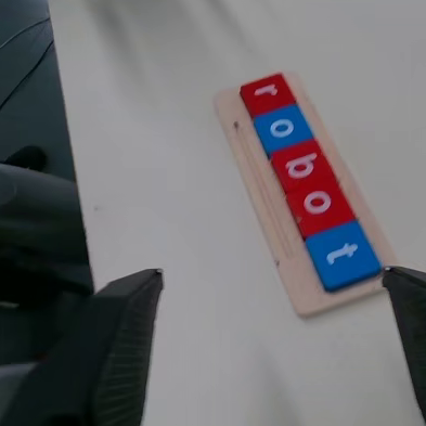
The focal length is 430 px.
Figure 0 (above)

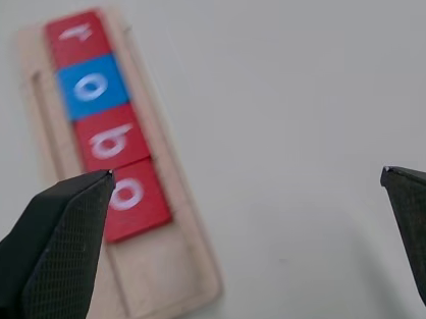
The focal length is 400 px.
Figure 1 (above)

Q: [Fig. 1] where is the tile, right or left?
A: left
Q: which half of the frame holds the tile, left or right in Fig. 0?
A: right
